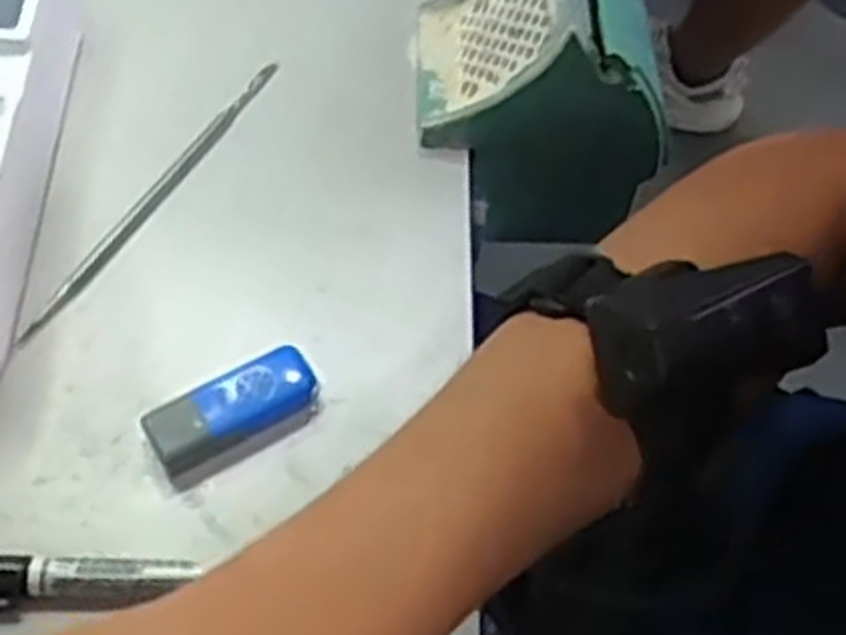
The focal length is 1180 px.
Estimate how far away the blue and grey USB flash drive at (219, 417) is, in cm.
42.7
